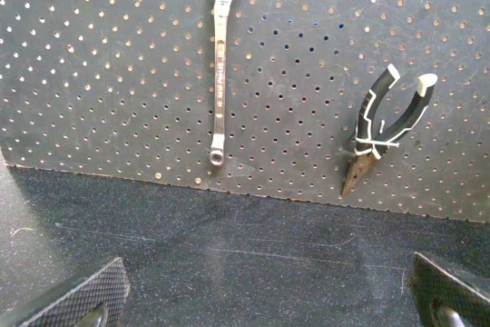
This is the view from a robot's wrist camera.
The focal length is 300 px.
In its own frame, the gripper should go toward the pegboard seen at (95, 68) by 20.2 cm left and 2.4 cm up.
Along the tool axis, the pliers seen at (371, 145) sit beyond the tool tip by 22.2 cm.
To reach the pliers seen at (371, 145), the hand has to go right.
Along the tool axis, the pegboard sits beyond the tool tip by 25.6 cm.
